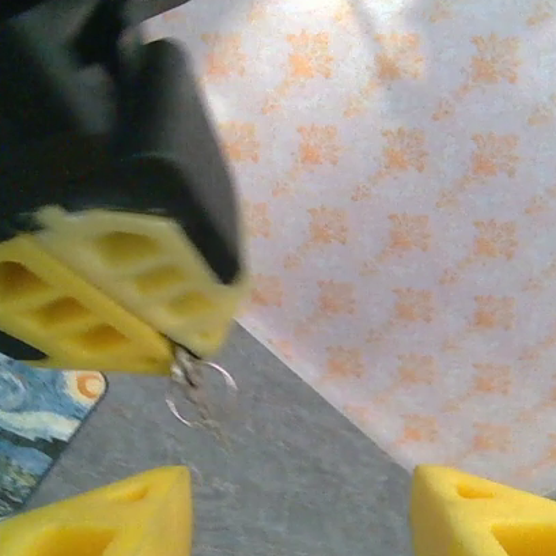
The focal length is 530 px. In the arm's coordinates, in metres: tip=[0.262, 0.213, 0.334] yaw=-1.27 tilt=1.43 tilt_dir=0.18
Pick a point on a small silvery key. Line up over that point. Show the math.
Small silvery key: at (186, 365)
Where the gripper would land: below the picture
Error right in the picture ≈ -0.018 m
Error up in the picture ≈ 0.036 m
Picture right, in the arm's axes = (cos(yaw), sin(yaw)) = (cos(-1.27), sin(-1.27)) = (0.296, -0.955)
Picture up, in the arm's axes = (-sin(yaw), cos(yaw)) = (0.955, 0.296)
Move = error right · picture right + error up · picture up = -0.018 · (0.296, -0.955) + 0.036 · (0.955, 0.296) = (0.029, 0.028) m
New position = tip + move = (0.262, 0.213) + (0.029, 0.028) = (0.291, 0.241) m
Distance to move = √(0.029² + 0.028²) = 0.040 m
Lined up before the move (within 0.02 m)? 0.040 ≥ 0.02, so no
